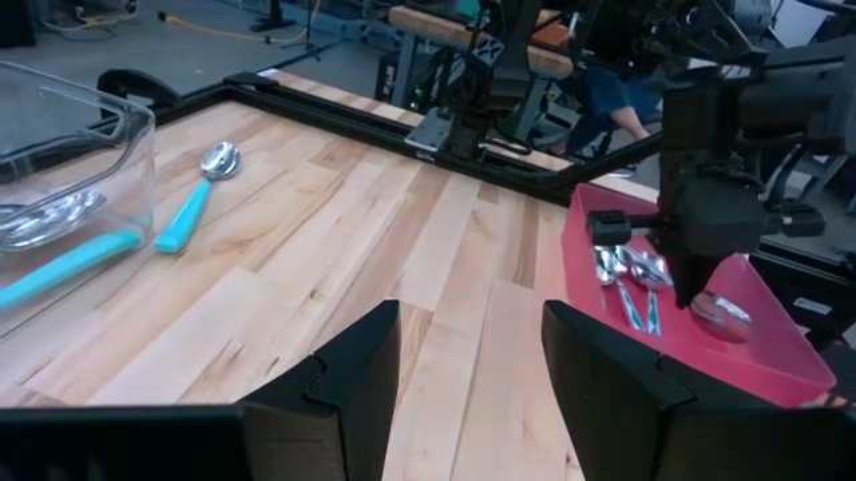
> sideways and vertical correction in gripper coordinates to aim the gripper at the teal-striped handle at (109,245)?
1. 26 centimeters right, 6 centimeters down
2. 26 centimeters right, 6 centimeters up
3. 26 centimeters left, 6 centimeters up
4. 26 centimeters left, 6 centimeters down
4
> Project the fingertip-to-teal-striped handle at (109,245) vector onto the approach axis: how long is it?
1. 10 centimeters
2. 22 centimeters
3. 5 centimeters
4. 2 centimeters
2
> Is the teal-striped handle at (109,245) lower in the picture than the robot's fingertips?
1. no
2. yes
1
